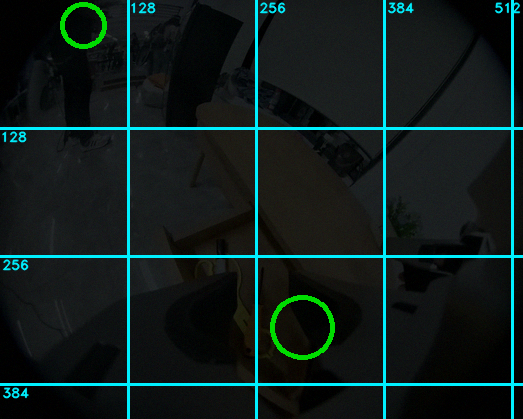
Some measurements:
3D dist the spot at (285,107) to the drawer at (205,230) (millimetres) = 1285
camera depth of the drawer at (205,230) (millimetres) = 193
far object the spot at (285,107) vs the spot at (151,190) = spot at (285,107)
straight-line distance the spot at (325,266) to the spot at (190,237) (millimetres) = 228
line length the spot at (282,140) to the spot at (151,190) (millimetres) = 716
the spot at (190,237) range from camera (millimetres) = 179
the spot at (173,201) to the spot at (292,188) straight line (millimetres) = 618
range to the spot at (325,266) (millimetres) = 183
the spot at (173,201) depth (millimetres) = 567
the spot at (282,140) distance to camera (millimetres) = 423
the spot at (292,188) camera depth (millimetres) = 263
